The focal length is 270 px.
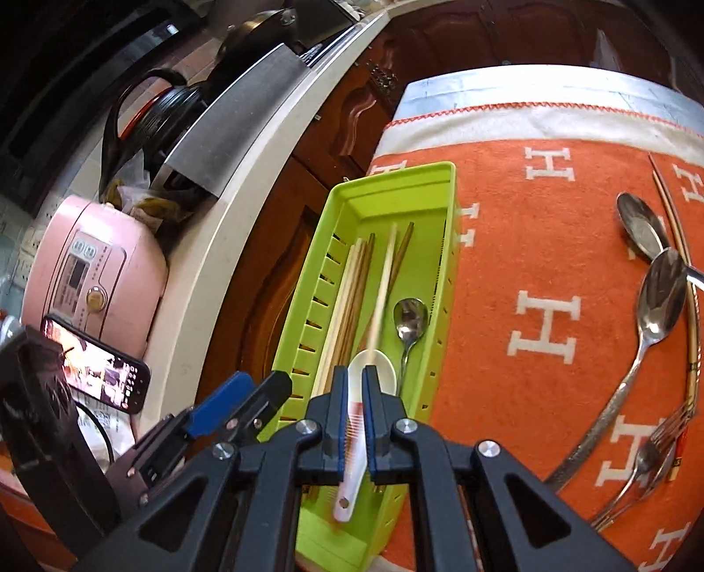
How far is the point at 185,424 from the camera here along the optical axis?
0.431 ft

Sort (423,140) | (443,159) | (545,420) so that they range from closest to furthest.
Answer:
(545,420), (443,159), (423,140)

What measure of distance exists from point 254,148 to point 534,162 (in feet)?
1.074

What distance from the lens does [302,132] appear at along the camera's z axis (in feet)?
1.035

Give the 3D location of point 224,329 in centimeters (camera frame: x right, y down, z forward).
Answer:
(-14.5, 3.0, 27.8)

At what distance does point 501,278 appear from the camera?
16.8 centimetres

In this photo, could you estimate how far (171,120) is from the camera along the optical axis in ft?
0.978

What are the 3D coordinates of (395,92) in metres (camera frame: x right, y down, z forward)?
(0.112, -0.548, 0.538)

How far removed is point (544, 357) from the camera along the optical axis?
0.439 feet

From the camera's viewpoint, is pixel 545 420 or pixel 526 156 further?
pixel 526 156

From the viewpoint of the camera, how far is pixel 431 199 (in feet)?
0.680

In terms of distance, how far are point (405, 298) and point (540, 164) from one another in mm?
175

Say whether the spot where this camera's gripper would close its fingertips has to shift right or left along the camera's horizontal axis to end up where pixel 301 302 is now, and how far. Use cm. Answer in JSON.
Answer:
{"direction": "left", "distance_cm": 4.2}

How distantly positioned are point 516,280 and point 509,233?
4.0 centimetres

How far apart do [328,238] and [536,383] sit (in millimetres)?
198

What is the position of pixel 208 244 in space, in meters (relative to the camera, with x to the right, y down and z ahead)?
(-0.148, -0.059, 0.243)

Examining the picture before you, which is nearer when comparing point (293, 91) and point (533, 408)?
point (533, 408)

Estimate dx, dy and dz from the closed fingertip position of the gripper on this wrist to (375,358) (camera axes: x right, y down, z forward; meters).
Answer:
(0.016, 0.004, 0.063)

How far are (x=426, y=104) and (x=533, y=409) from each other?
1.252 ft

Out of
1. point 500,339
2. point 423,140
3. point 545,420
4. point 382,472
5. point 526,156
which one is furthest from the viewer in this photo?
point 423,140

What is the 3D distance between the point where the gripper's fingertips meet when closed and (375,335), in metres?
0.075

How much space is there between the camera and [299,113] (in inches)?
12.01

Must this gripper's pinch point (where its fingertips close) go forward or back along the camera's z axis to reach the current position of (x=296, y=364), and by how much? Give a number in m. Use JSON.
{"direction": "forward", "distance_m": 0.078}

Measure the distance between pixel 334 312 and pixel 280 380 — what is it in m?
0.097

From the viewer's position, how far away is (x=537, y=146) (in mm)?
177

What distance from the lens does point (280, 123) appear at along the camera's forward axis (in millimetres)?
285

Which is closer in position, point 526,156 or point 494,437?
point 494,437
